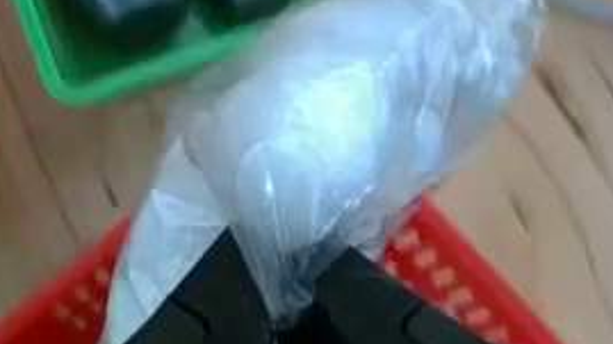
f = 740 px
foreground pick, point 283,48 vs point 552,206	Point 283,48.
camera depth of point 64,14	226 millimeters.
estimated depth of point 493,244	270 millimeters.
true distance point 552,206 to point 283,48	193 millimeters.
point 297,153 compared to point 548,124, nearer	Point 297,153.
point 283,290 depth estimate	85 millimeters.
